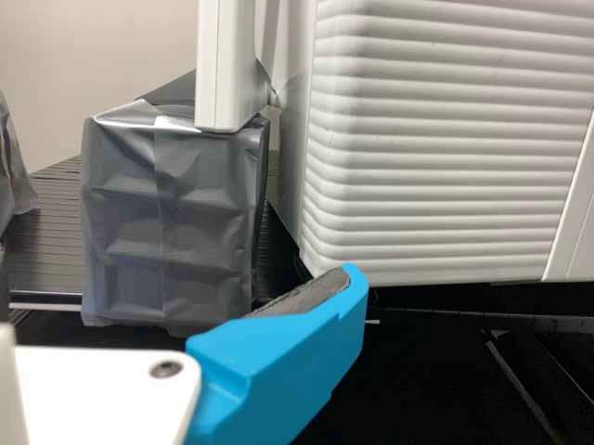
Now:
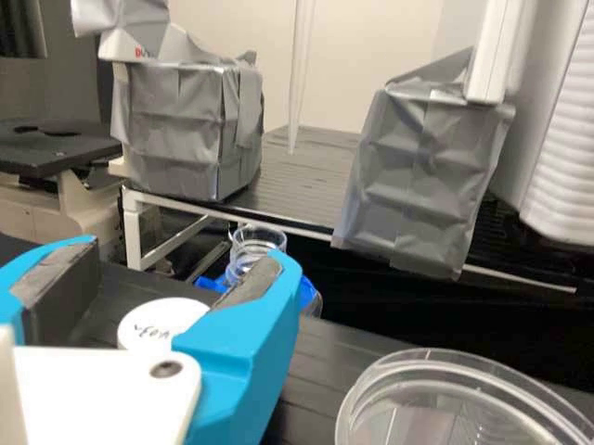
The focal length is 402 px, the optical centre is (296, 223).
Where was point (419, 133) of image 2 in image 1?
[153, 173]
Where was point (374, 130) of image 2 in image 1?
[94, 172]
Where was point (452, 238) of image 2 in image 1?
[229, 295]
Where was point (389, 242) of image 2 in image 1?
[156, 310]
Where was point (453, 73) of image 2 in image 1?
hidden
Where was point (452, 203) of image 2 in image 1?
[217, 254]
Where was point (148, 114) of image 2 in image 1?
out of view
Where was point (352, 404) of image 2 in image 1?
out of view
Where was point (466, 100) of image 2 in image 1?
[198, 128]
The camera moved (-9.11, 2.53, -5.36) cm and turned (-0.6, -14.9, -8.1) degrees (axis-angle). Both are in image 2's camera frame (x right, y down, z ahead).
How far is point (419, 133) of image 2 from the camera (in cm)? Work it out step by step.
In image 1: (153, 173)
Lens distortion: small
Without the rotation = (153, 173) rotated by (0.6, 14.9, 8.1) degrees = (271, 160)
Disparity in x = 271 − 419 = -148 px
Pixels from centre = 271 − 296 = -25 px
Depth = (focal length × move right − pixels from centre × move ahead) / disparity = (402 × (-9.11) − (-25) × (-5.36)) / (-148) = (-3662.22 − 134) / (-148) = -3796.22 / (-148) = 25.7 cm
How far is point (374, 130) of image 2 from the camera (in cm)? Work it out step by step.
In image 1: (94, 172)
Lens distortion: small
Without the rotation = (94, 172) rotated by (0.6, 14.9, 8.1) degrees = (220, 154)
Disparity in x = 220 − 374 = -154 px
Pixels from centre = 220 − 296 = -76 px
Depth = (focal length × move right − pixels from centre × move ahead) / disparity = (402 × (-9.11) − (-76) × (-5.36)) / (-154) = (-3662.22 − 407.36) / (-154) = -4069.58 / (-154) = 26.4 cm
